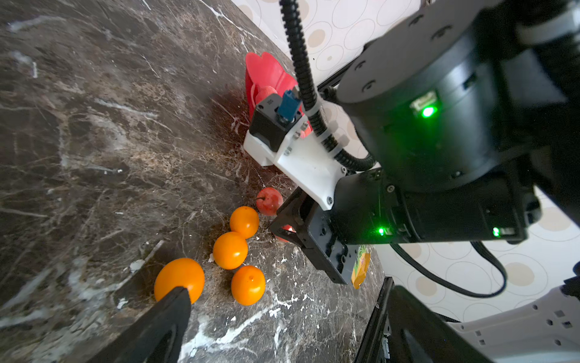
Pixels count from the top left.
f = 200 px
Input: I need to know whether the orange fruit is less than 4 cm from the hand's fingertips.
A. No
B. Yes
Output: A
